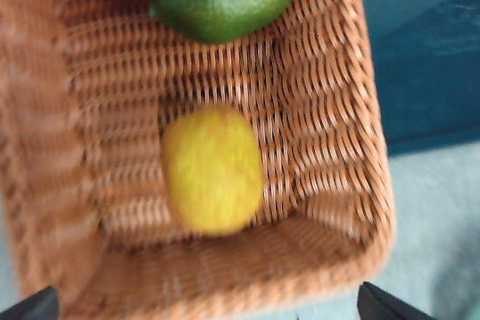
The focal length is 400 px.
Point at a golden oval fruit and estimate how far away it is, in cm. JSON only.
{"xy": [212, 170], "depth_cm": 21.3}
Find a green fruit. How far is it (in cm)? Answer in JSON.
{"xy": [223, 5], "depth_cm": 21.5}
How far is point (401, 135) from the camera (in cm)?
28.8
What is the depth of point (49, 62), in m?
0.229
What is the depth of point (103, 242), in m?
0.253
